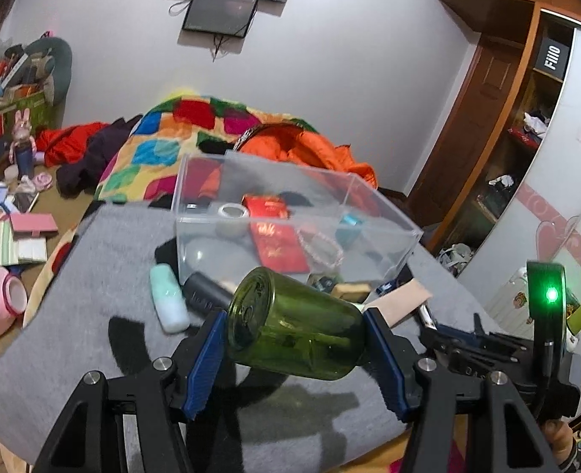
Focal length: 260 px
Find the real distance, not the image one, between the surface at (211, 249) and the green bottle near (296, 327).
Around 13.0 centimeters, point to point.
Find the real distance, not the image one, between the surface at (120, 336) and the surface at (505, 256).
Around 146.7 centimeters, point to point.
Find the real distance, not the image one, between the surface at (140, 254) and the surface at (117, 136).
Around 80.0 centimeters, point to point.
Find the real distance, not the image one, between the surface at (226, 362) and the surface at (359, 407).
Around 10.2 centimeters, point to point.
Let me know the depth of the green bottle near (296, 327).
It's about 9.8 centimeters away.
